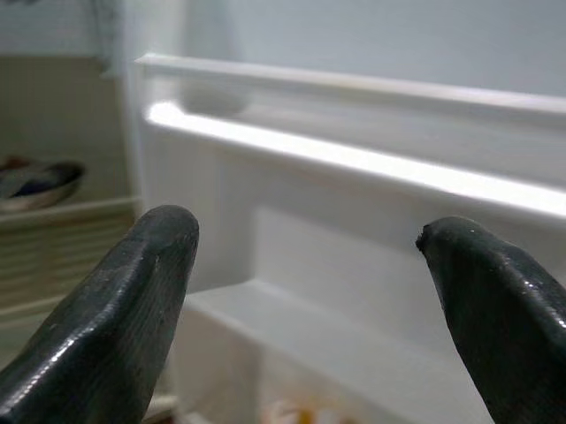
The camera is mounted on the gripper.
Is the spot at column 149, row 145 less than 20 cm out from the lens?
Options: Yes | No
No
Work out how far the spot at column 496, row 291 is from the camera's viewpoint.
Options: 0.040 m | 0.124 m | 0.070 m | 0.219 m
0.070 m
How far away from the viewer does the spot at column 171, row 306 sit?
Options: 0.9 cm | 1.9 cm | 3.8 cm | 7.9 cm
7.9 cm
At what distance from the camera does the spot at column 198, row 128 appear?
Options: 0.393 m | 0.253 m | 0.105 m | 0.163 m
0.253 m
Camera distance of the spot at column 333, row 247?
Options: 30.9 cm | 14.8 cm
30.9 cm
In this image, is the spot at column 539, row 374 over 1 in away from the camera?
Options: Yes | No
Yes
